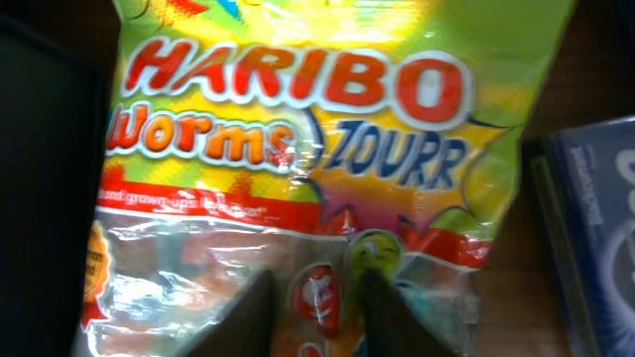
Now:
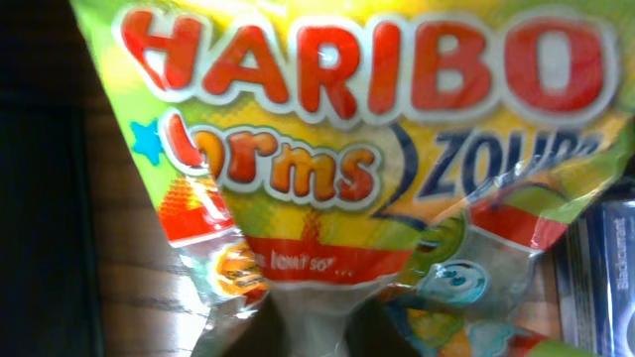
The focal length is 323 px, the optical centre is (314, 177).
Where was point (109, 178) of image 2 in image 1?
hidden
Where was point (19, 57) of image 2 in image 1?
[68, 34]
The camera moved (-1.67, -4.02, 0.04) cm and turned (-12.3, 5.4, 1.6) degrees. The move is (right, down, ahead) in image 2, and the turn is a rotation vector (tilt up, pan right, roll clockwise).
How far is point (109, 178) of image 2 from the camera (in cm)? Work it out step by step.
Same point in image 1: hidden, so can't triangulate
Depth by eye ≈ 10.8 cm
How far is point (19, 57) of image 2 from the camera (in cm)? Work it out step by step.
Same point in image 1: (68, 34)
Lens distortion: small
Corrected for the turn = (68, 34) rotated by (12.3, -5.4, -1.6) degrees = (-30, -69)
Disparity in y = -69 - 57 = -126 px
Pixels from centre = -69 - 177 = -246 px
Depth = (focal length · move down - pixels from centre · move ahead) / disparity = (323 · (-4.02) - (-246) · 0.04) / (-126) = (-1298.46 - (-9.84)) / (-126) = -1288.62 / (-126) = 10.2 cm
